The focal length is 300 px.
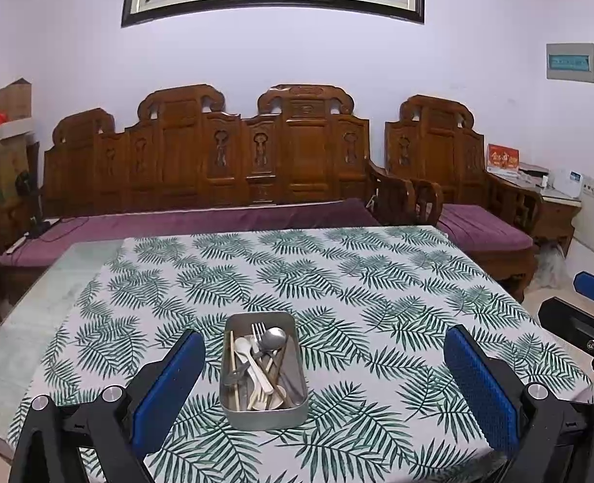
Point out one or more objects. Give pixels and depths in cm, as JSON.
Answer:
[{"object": "table", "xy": [374, 284], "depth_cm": 69.7}, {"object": "rectangular metal tray", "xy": [261, 415], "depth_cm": 33.9}, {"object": "armchair", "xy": [462, 187], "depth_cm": 163.0}, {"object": "carved wooden sofa", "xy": [210, 169], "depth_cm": 154.0}]

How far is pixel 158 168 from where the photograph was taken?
1513 mm

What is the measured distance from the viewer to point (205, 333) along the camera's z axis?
544 mm

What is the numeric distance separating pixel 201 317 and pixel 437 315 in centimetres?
50.3

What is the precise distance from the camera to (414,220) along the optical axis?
109.6cm

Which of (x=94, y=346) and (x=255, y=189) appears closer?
(x=94, y=346)

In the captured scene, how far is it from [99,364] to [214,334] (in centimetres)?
24.9

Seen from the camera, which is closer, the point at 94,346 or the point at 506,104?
the point at 94,346

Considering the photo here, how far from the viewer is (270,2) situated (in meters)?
1.261

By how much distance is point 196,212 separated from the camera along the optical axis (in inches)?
58.32

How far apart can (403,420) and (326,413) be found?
116 mm

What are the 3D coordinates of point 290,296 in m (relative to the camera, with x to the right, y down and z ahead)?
(-0.016, 0.122, 0.661)

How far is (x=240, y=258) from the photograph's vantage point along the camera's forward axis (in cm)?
81.3

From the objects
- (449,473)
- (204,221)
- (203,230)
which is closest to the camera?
(449,473)

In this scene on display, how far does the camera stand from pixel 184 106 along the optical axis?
4.746 ft

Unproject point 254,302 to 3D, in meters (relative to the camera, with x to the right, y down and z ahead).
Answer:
(-0.094, 0.133, 0.639)

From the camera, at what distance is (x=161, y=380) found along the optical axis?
0.083 metres

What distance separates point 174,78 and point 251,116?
0.526 metres
